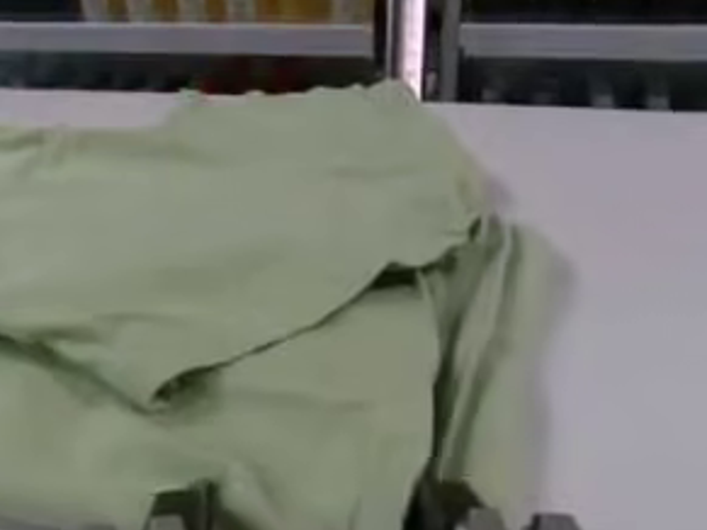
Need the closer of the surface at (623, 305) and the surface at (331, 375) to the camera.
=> the surface at (331, 375)
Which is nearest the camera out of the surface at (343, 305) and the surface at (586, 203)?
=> the surface at (343, 305)
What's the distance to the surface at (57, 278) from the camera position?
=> approx. 34.9 cm
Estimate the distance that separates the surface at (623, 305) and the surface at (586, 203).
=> approx. 9.6 cm
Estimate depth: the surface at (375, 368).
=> approx. 28.7 cm
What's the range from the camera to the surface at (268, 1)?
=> approx. 108.8 cm
